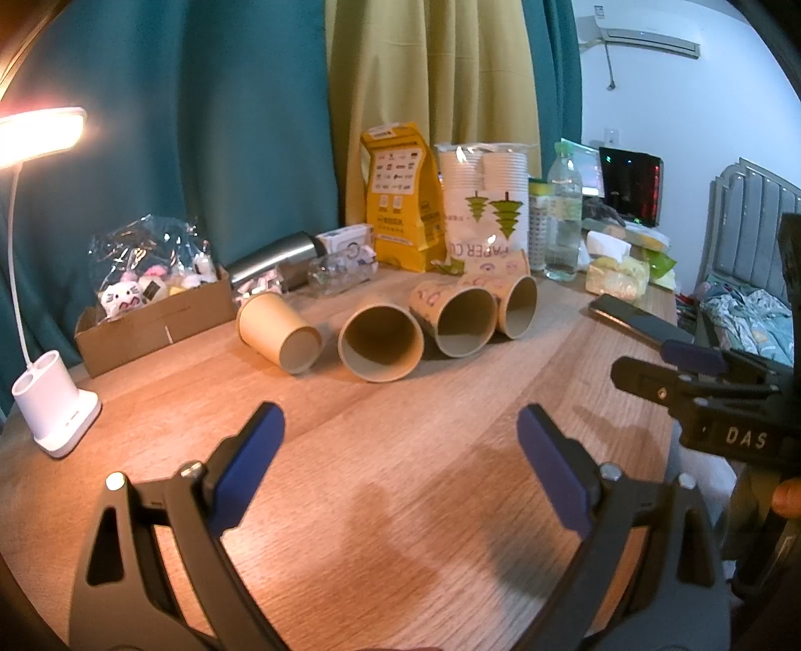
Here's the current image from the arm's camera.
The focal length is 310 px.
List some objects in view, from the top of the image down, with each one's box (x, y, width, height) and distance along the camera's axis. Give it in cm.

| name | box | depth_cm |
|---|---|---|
| paper cup package | [361, 123, 85, 149] | 50.1 |
| clear plastic bottle | [545, 142, 38, 139] | 43.7 |
| paper cup package | [437, 143, 93, 128] | 43.2 |
| black computer monitor | [599, 147, 65, 80] | 138.8 |
| cardboard box | [316, 224, 57, 31] | 55.6 |
| clear plastic bottle | [307, 245, 71, 51] | 44.9 |
| brown paper cup | [464, 250, 66, 27] | 38.1 |
| tissue pack | [585, 256, 65, 46] | 37.0 |
| brown paper cup | [457, 274, 80, 65] | 35.3 |
| brown paper cup | [409, 280, 88, 78] | 34.4 |
| brown paper cup | [237, 292, 85, 83] | 28.0 |
| black smartphone | [588, 294, 106, 53] | 30.5 |
| brown paper cup | [338, 295, 86, 88] | 31.9 |

